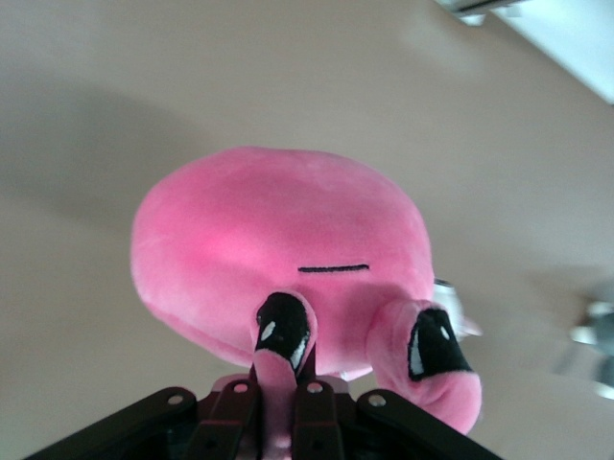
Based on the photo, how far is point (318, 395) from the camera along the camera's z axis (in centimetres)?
11.5

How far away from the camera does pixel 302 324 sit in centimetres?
13.5

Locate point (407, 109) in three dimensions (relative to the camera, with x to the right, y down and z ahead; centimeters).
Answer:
(14.9, -19.1, 56.8)

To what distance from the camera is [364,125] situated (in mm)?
554

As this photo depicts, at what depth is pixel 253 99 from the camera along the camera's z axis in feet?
1.62

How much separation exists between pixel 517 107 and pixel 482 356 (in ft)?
1.70

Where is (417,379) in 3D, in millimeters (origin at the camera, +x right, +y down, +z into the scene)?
(40, 54, 136)

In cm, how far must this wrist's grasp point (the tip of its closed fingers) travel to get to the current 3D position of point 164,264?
7.4

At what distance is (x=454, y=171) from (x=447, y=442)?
601 millimetres

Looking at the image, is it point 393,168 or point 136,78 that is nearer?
point 136,78

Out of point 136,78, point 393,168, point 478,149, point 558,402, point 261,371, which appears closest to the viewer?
point 261,371

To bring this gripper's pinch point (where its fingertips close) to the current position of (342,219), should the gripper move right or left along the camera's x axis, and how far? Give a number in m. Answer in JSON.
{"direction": "right", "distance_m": 0.026}

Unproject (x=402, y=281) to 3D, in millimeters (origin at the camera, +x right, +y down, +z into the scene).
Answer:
(44, 22, 175)

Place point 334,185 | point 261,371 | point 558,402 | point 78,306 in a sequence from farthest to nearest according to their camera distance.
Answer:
point 558,402 → point 78,306 → point 334,185 → point 261,371

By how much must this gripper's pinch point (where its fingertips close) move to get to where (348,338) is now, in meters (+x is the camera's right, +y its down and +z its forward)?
(0.028, -0.015, 0.002)

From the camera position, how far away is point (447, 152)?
2.021 ft

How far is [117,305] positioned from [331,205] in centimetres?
46.4

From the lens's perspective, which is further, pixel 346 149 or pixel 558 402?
pixel 558 402

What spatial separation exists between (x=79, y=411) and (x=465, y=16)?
2.717 ft

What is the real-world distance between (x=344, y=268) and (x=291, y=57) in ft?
1.34

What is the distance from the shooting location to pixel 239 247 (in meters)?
0.17

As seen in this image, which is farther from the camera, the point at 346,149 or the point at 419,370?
the point at 346,149

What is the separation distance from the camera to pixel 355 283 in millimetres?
169

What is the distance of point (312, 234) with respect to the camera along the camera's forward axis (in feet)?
0.56

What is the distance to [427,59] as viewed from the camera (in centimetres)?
55.1

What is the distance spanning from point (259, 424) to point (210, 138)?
0.44 m

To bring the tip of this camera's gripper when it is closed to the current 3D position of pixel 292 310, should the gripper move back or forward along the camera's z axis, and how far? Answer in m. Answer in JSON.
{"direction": "back", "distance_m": 0.026}
